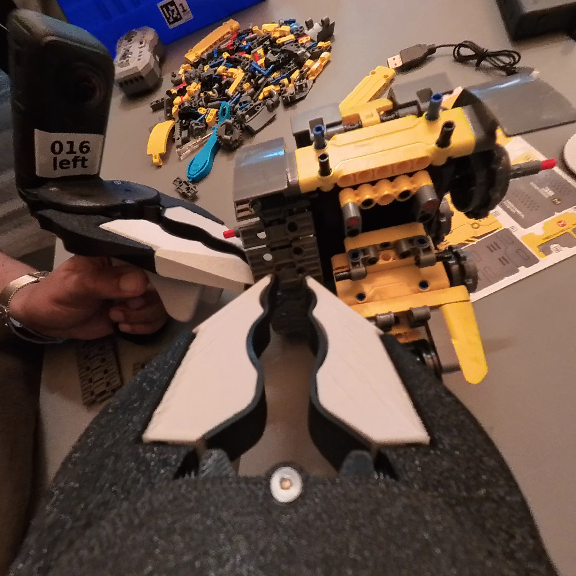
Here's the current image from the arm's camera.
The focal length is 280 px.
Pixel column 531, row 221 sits 21.5 cm from the camera.
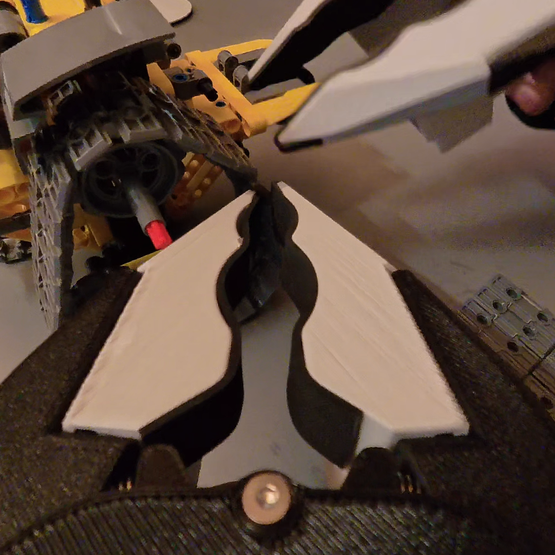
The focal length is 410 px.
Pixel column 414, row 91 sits 11.5 cm from the camera.
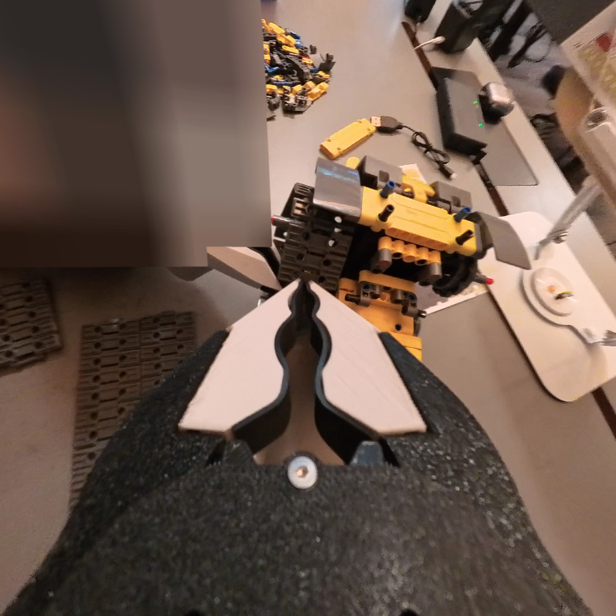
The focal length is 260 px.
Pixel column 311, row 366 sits 22.6 cm from the camera.
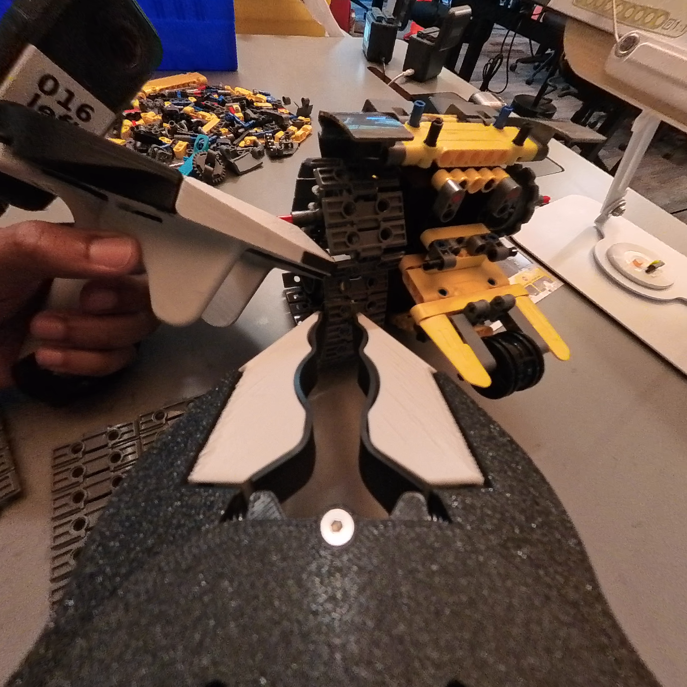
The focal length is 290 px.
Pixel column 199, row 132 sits 31.6 cm from the camera.
